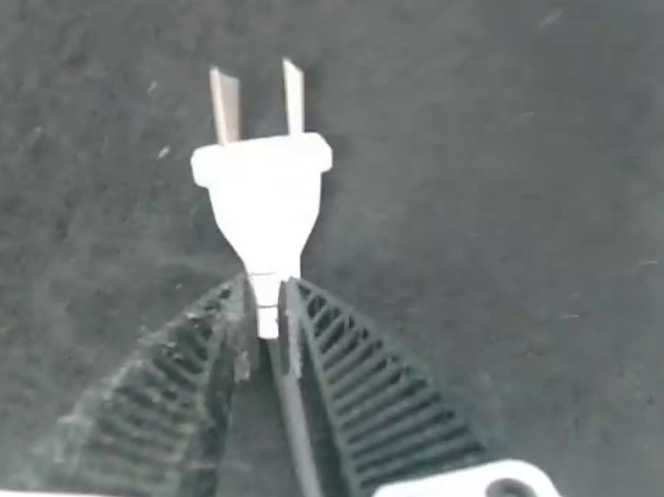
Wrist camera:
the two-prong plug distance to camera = 4.7 in
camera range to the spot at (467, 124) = 5.4 in
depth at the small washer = Small washer not visible
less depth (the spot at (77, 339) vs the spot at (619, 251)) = The spot at (77, 339)
